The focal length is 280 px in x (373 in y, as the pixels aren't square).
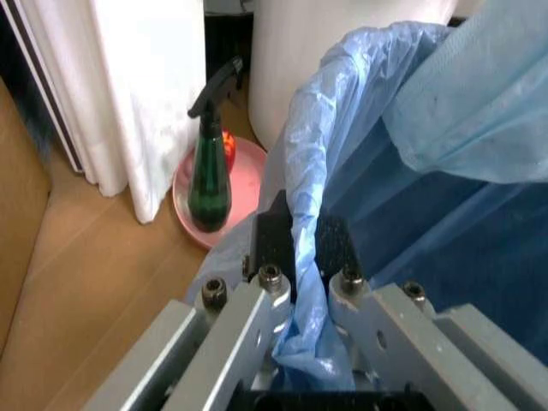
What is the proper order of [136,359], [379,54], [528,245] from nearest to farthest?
1. [136,359]
2. [379,54]
3. [528,245]

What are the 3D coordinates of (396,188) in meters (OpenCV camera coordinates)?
(0.094, -0.010, 0.207)

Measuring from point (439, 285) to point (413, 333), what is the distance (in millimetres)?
198

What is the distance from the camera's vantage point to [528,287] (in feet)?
0.65

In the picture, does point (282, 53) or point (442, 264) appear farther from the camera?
point (282, 53)

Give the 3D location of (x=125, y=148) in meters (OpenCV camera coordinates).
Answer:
(-0.217, -0.065, 0.407)

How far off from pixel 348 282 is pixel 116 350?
1.443 ft

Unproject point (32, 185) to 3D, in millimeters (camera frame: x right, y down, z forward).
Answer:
(-388, -26, 445)

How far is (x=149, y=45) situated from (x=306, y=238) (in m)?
0.37

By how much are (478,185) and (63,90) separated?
19.80 inches

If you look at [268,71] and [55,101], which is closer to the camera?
[55,101]

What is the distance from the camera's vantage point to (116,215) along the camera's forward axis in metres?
0.51

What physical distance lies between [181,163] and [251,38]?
35.4 cm

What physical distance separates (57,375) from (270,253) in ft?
1.46

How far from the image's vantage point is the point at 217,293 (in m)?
0.09

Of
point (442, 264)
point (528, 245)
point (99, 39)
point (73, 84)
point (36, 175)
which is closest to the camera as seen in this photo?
point (528, 245)

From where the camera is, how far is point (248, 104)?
675mm

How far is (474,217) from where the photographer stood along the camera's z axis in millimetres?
207

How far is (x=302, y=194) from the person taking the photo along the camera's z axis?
10.0cm

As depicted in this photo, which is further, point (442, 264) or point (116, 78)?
point (116, 78)

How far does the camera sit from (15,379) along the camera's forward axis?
0.38 meters

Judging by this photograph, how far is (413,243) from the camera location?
0.23 metres

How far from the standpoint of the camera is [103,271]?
46.0cm
